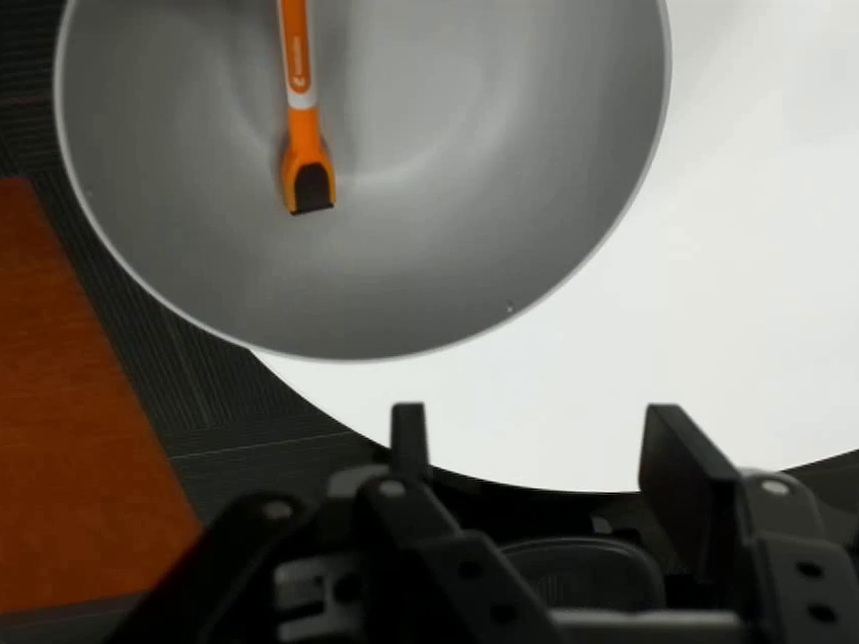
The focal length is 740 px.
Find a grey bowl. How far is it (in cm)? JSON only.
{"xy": [494, 97], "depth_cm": 29.2}
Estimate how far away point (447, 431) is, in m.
0.444
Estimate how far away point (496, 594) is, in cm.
9.1
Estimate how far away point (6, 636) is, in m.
2.037
